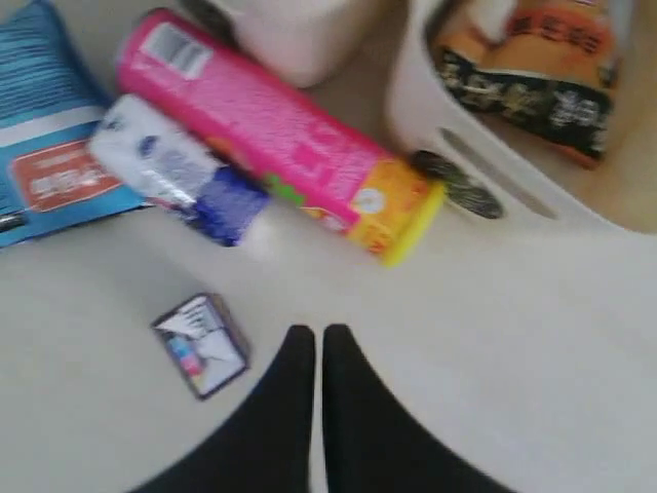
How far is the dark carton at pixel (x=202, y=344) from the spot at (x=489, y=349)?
Approximately 21.1 cm
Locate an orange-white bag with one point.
(x=544, y=62)
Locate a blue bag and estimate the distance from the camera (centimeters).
(x=46, y=123), 30.9 cm
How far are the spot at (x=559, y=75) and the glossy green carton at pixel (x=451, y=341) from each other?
Not in view
